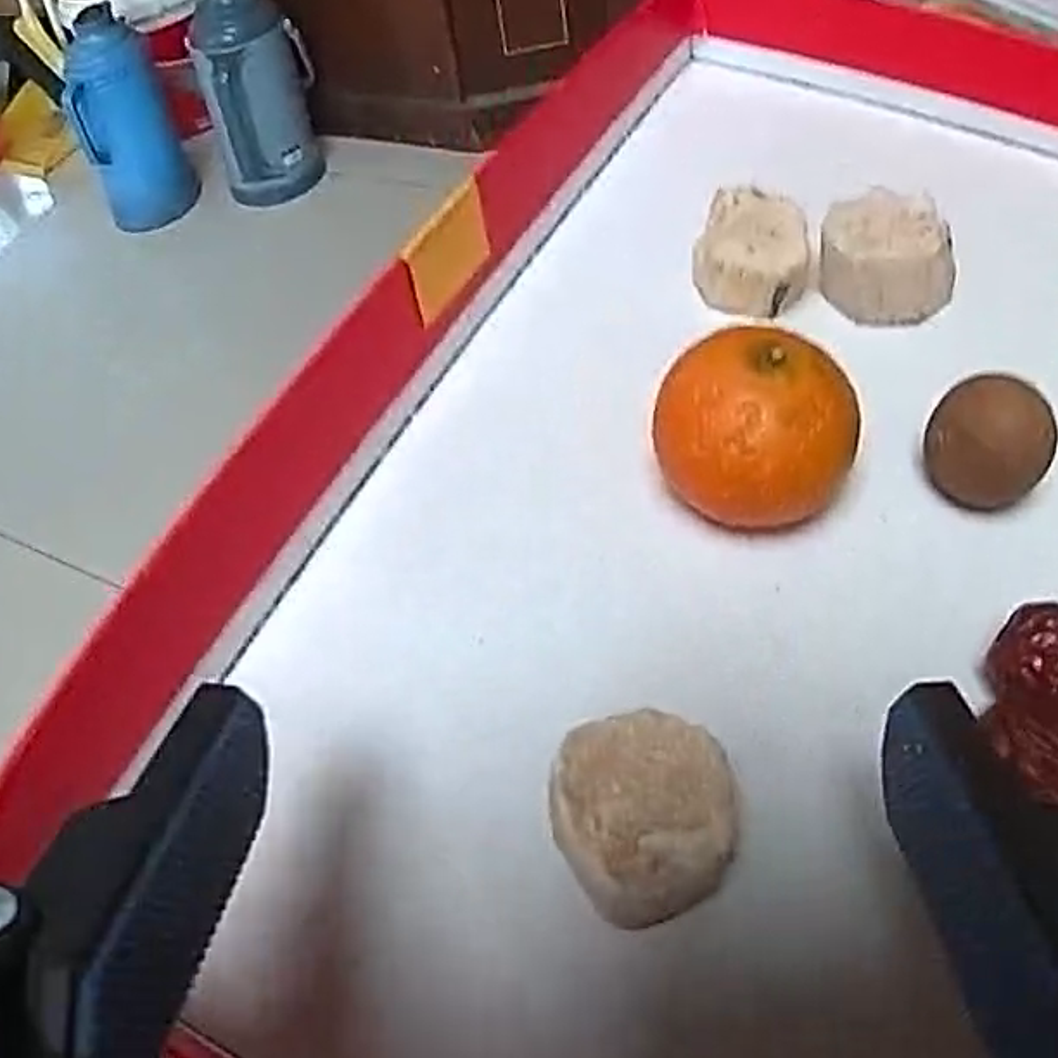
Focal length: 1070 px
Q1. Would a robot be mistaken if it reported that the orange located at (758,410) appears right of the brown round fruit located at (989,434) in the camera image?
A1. yes

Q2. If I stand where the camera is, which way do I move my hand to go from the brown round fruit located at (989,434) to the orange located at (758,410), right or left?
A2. left

